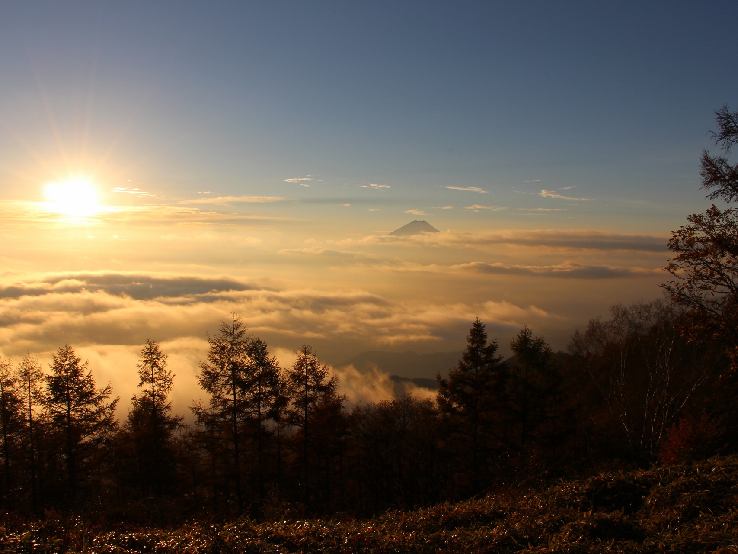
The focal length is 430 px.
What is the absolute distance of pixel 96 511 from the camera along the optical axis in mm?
12804

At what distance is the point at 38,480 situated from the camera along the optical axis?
2472 centimetres

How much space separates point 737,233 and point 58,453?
104 feet

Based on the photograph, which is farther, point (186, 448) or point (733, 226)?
point (186, 448)

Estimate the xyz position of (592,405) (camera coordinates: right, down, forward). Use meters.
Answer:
(19.13, 11.03, 36.30)

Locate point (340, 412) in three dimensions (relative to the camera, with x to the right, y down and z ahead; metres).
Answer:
(-1.64, 8.02, 25.62)

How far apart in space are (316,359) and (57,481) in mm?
15302

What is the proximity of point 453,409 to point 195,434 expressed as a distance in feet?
48.0

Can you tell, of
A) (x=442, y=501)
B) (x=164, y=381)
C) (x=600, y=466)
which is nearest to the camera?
(x=600, y=466)

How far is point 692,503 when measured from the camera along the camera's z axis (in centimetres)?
747

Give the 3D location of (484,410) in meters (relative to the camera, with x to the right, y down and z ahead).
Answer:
(6.75, 7.83, 25.09)

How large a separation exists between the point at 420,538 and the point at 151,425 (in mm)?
22384

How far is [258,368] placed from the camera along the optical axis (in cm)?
2301

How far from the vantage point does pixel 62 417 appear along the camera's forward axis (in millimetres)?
24305

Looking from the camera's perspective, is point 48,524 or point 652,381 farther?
point 652,381

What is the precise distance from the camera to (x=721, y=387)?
82.5ft

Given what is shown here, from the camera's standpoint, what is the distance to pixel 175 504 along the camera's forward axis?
16.7m

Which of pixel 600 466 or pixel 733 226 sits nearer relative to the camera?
pixel 733 226

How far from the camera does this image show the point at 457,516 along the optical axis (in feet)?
28.1

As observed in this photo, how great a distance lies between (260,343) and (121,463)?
11974 mm

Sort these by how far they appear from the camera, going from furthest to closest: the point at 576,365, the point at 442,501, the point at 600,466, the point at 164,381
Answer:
the point at 576,365
the point at 164,381
the point at 442,501
the point at 600,466

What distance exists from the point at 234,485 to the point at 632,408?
2920 centimetres

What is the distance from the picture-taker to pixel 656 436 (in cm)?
2201
